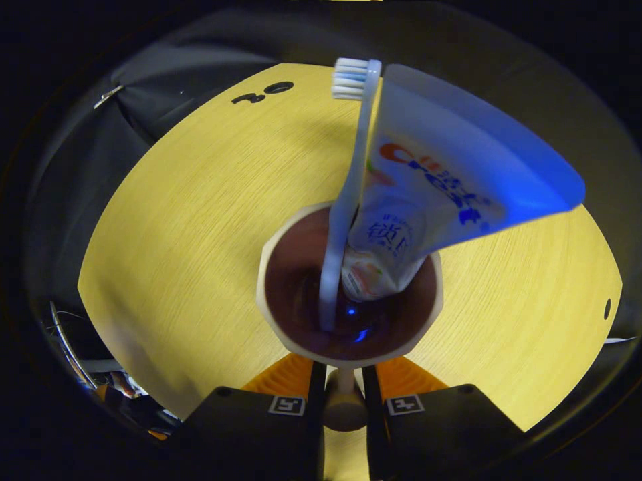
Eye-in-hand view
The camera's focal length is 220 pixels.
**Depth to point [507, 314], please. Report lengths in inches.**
6.3 inches

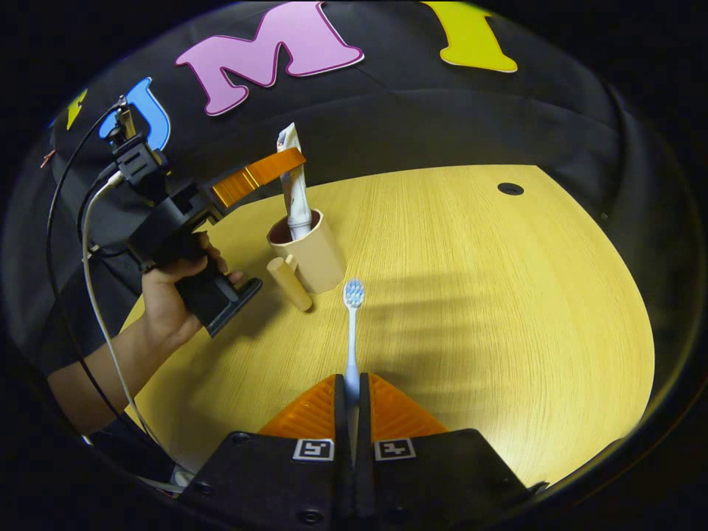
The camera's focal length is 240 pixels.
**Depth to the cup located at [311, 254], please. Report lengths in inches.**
11.1 inches

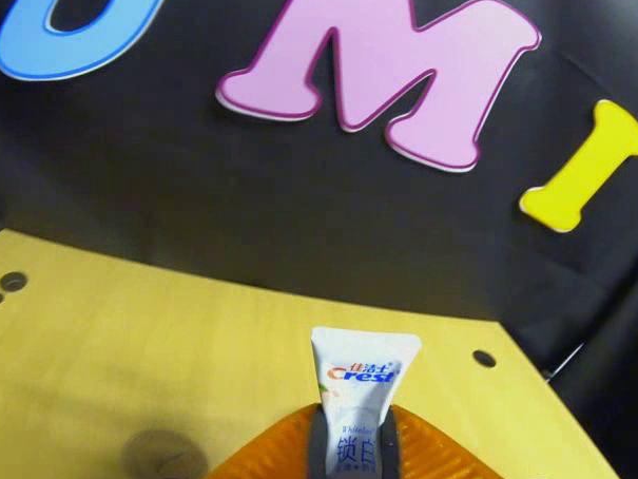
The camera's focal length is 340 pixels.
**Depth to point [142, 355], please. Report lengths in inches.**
14.5 inches

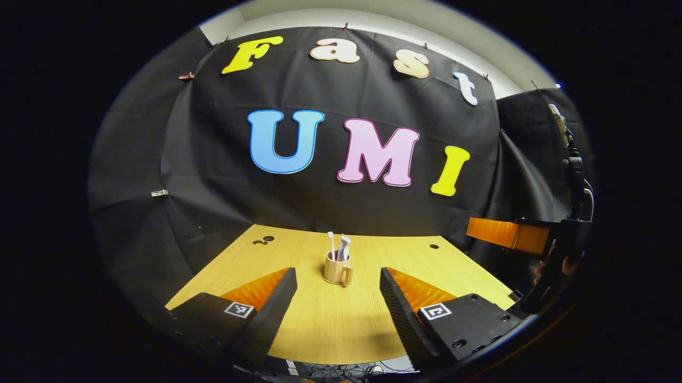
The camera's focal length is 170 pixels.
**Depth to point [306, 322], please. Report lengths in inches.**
12.0 inches

